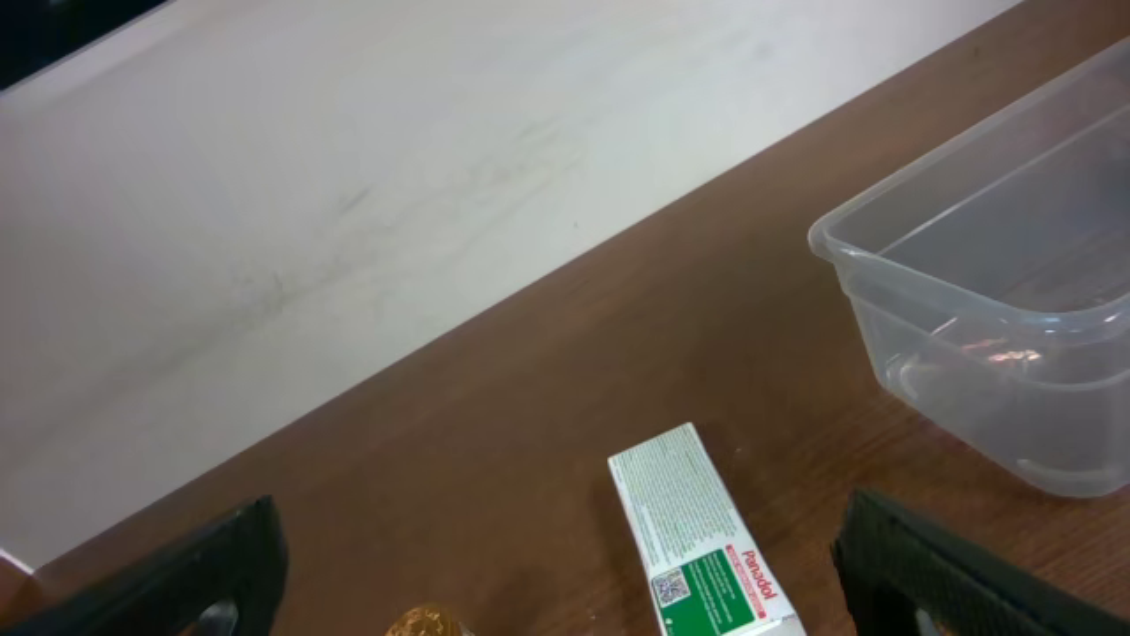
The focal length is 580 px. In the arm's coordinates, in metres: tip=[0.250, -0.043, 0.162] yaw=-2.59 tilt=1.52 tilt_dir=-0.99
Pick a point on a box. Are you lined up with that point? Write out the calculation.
Box: at (715, 589)
Where the gripper would land, going straight down: below the image
Error right in the image ≈ -0.001 m
Error up in the image ≈ 0.082 m
Image right, in the arm's axes = (cos(yaw), sin(yaw)) = (cos(-2.59), sin(-2.59)) = (-0.852, -0.524)
Image up, in the arm's axes = (-sin(yaw), cos(yaw)) = (0.524, -0.852)
Move = error right × image right + error up × image up = -0.001 × (-0.852, -0.524) + 0.082 × (0.524, -0.852) = (0.044, -0.069) m
Goal = tip + move = (0.250, -0.043) + (0.044, -0.069) = (0.294, -0.112) m
Length of the move = √(0.044² + (-0.069)²) = 0.082 m
Lined up (within 0.02 m)? 0.082 ≥ 0.02, so no
